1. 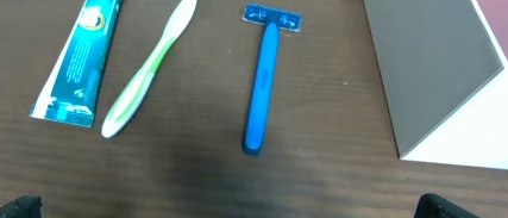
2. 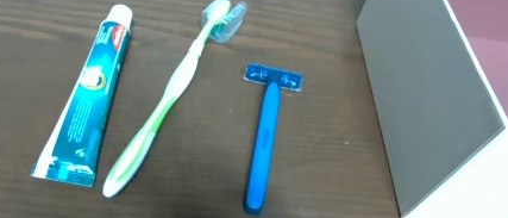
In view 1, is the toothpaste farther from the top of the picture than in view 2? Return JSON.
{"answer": "no"}
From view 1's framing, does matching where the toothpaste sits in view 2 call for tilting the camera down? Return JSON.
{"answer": "no"}
